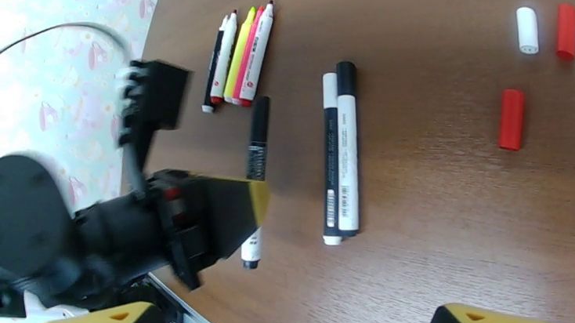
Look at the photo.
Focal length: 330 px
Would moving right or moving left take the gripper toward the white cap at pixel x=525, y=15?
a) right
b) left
a
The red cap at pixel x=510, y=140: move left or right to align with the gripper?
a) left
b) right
a
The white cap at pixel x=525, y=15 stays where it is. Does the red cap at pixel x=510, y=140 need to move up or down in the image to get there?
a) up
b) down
a
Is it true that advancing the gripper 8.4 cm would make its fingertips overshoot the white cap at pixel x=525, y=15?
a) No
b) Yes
a
